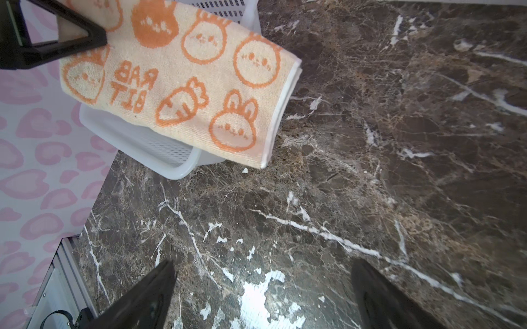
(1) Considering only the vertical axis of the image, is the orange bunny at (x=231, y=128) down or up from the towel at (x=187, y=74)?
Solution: down
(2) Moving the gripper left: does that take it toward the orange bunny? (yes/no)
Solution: yes
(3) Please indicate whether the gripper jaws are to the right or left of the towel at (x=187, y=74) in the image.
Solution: right
